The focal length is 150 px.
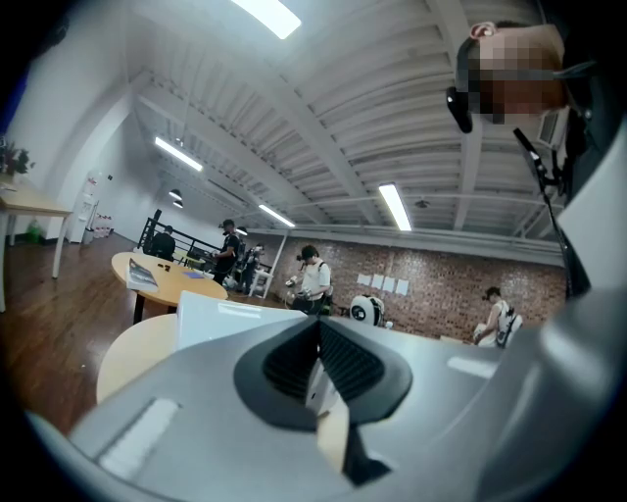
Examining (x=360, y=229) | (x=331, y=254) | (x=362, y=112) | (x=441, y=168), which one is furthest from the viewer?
(x=331, y=254)

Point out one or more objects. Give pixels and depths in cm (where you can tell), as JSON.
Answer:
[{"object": "pale round table", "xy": [131, 359]}, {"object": "white microwave", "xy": [220, 320], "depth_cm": 25.3}, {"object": "booklet", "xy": [142, 275]}, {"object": "wooden round table", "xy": [167, 284]}]

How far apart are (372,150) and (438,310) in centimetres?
289.5

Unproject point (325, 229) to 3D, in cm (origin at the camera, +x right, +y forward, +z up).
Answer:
(29.7, 427.6, 43.5)

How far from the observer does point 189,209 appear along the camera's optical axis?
3.671m

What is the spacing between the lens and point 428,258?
256.3 cm

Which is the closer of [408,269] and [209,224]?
[408,269]

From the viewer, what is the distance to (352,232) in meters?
3.813

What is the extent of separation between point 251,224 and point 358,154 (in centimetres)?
462.1

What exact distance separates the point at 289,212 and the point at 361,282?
10.090ft

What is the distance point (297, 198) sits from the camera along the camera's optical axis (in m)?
3.335

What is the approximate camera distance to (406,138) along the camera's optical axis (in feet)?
4.430

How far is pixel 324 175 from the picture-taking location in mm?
2565

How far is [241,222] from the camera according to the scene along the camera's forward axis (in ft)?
16.990

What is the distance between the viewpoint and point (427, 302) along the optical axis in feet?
7.480

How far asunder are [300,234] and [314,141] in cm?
356.2

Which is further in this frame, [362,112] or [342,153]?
[342,153]

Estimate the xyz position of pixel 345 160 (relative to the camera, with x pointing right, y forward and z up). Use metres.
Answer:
(0.436, 1.977, 1.240)
